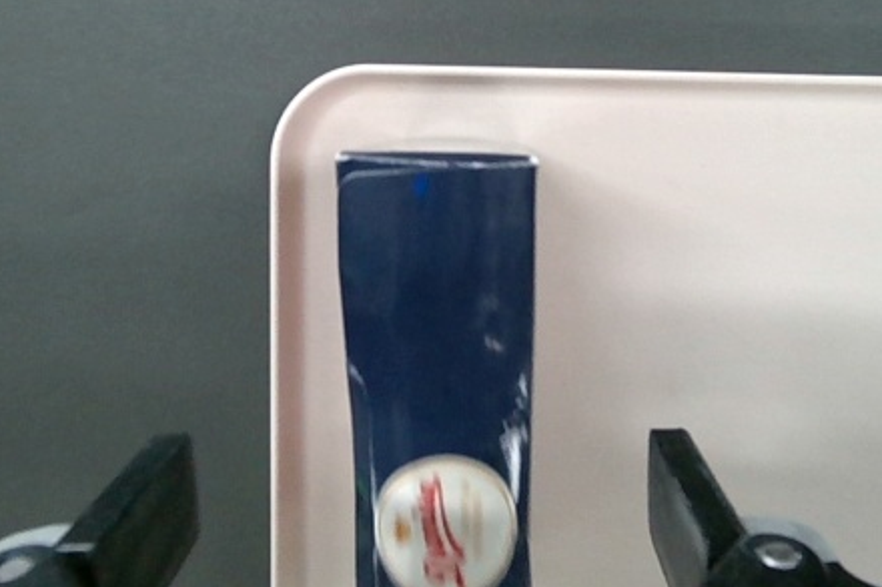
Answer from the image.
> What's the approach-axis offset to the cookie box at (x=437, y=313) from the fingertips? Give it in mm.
53mm
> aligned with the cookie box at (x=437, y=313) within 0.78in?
yes
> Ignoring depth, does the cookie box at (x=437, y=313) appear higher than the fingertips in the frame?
yes
